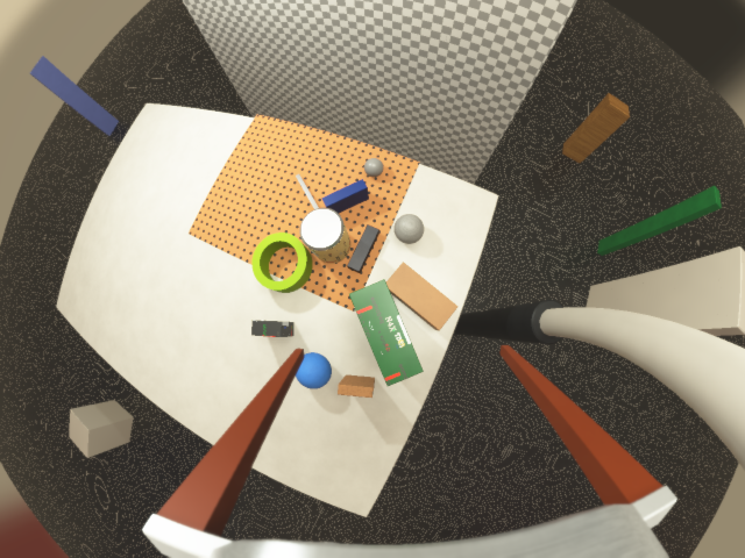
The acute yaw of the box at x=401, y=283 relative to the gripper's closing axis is 40°.
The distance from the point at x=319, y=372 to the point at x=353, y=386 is 0.072m.
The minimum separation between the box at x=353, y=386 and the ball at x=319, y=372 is 0.023m.
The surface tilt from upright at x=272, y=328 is 90°.
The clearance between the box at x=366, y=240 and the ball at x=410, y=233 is 0.027m.
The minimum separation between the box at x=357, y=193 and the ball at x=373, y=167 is 0.028m.
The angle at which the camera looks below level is 81°.
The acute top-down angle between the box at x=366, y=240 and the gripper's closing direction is 65°.
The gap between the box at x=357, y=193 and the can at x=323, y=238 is 0.021m.
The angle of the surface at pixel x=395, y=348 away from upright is 90°.
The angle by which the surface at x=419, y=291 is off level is 0°.
